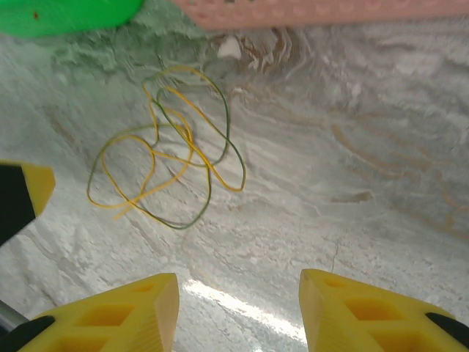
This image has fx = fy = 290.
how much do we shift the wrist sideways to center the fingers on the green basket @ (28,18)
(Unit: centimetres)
17.9 centimetres left
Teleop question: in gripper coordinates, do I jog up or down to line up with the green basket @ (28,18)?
Up
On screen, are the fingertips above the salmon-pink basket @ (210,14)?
No
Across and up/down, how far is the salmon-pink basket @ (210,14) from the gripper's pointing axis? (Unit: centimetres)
1.8 centimetres left; 9.0 centimetres up
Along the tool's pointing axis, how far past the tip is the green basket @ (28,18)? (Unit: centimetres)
About 21.0 centimetres
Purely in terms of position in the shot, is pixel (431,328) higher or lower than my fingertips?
Lower
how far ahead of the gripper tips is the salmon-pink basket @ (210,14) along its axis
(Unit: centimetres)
About 16.8 centimetres
